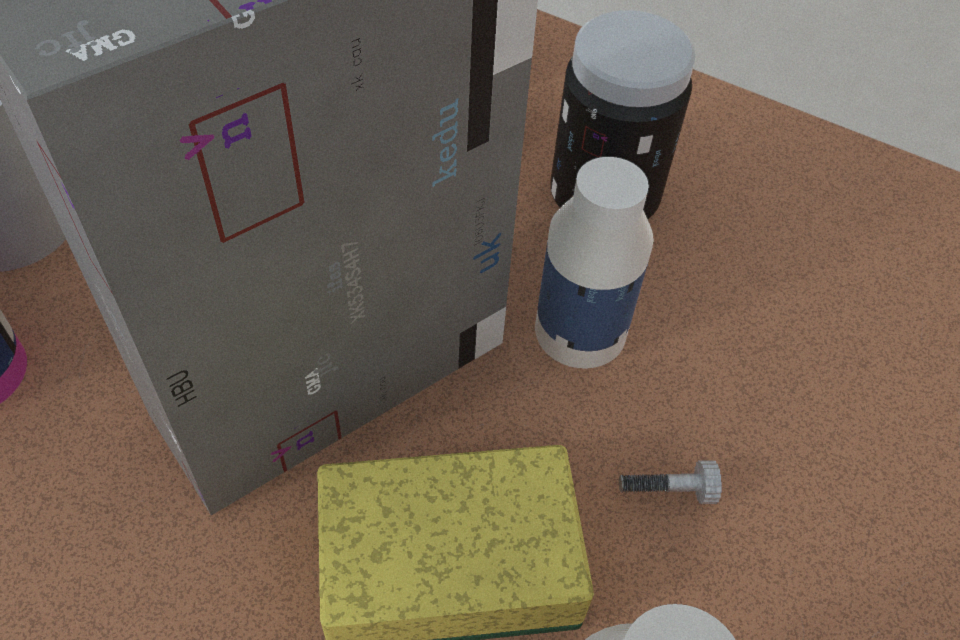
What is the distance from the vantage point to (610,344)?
1.503ft

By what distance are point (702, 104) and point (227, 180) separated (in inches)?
15.02

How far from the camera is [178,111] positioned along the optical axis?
257mm

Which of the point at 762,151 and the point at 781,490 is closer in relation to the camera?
the point at 781,490

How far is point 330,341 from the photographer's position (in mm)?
379

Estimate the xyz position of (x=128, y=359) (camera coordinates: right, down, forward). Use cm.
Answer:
(-13.8, 1.6, 37.5)

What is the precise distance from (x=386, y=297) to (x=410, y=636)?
13.4cm

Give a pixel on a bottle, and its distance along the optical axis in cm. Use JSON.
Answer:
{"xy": [594, 265], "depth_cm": 40.9}

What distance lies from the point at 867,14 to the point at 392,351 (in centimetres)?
202.3

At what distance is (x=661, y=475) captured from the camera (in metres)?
0.42

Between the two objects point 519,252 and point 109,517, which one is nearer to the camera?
point 109,517

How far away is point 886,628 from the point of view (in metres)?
0.40

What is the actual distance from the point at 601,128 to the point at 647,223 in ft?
0.23

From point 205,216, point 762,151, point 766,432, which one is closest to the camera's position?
point 205,216

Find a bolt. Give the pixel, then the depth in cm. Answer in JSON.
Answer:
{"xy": [695, 482], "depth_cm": 42.1}

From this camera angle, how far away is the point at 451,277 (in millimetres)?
403

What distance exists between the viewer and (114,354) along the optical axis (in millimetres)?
464

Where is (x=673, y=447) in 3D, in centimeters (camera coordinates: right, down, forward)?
(9.0, 6.0, 44.6)

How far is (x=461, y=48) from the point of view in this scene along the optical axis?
308mm
